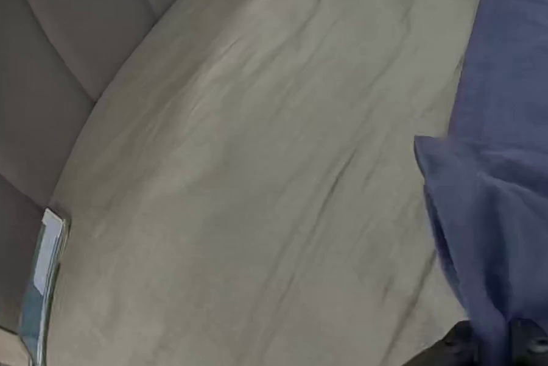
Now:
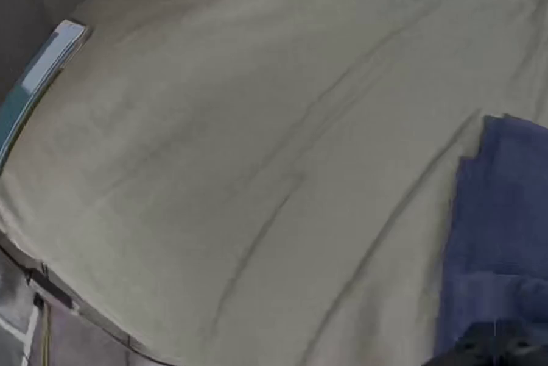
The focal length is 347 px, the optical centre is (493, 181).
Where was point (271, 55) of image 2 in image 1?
[215, 228]
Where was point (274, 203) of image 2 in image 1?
out of view
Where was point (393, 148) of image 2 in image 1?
[344, 322]
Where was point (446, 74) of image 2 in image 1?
[388, 206]
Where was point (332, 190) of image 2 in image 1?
out of view
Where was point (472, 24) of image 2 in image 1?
[416, 114]
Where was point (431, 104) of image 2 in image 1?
[375, 254]
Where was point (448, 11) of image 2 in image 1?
[386, 105]
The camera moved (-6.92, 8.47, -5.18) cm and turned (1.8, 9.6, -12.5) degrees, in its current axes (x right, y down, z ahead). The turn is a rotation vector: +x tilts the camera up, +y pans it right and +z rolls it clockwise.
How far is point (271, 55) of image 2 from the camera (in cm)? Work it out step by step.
Match in image 1: (215, 228)
Lens distortion: too large to triangulate
Depth ~ 21.2 cm
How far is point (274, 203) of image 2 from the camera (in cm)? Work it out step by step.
Match in image 1: out of view, so can't triangulate
Depth ~ 17.2 cm
